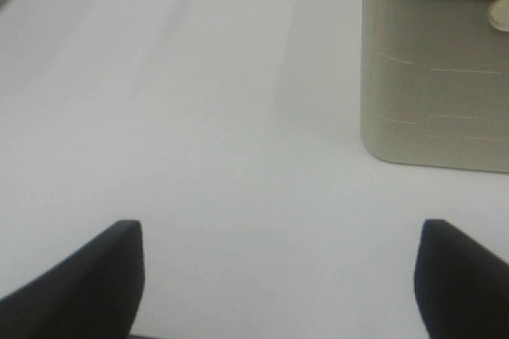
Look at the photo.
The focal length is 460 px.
Operator: Where does the beige bin near x=470, y=6 sit, left or right, with respect to the gripper?
Robot: The beige bin near x=470, y=6 lies to the gripper's right.
Operator: how far ahead along the gripper direction is the beige bin near x=470, y=6
Robot: Projected onto the approach axis, the distance from the fingertips to the beige bin near x=470, y=6 comes to 7.2 in.
Operator: From the gripper's perspective, how far above or below its aim is the beige bin near x=470, y=6?
Robot: The TCP, moving up or down in the tool frame to center on the beige bin near x=470, y=6, needs to go 1.7 in up.
